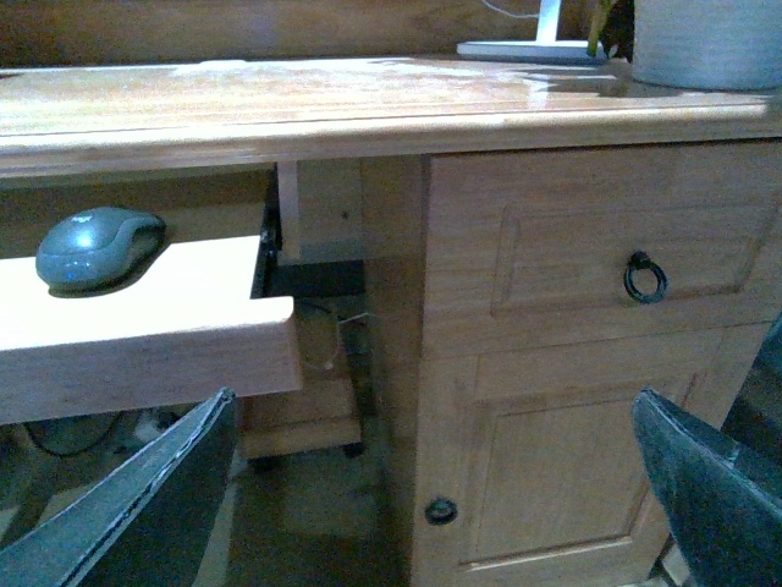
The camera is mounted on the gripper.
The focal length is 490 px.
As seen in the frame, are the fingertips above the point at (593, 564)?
Yes.
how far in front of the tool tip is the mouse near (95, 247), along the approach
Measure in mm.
Approximately 187 mm.
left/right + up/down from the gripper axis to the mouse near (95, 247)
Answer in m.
Left by 0.184 m; down by 0.047 m.
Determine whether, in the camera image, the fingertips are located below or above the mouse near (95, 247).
Below.
